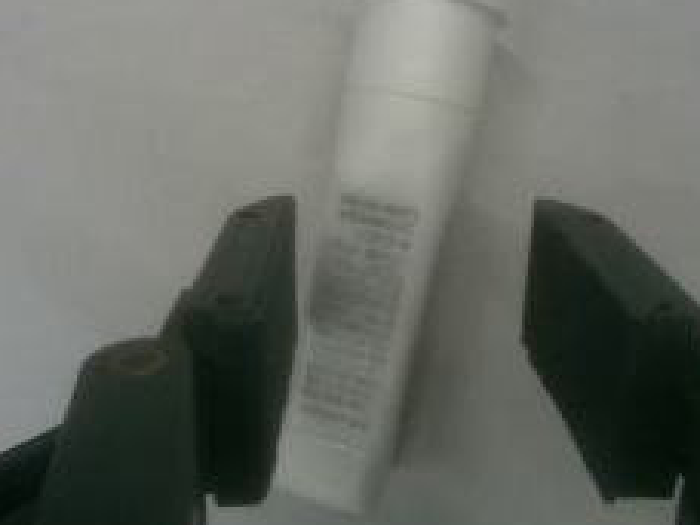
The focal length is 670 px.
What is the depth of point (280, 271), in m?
0.084
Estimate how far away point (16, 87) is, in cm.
15.2
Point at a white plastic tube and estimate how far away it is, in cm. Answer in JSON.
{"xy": [428, 23], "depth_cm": 10.6}
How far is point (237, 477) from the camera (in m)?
0.072
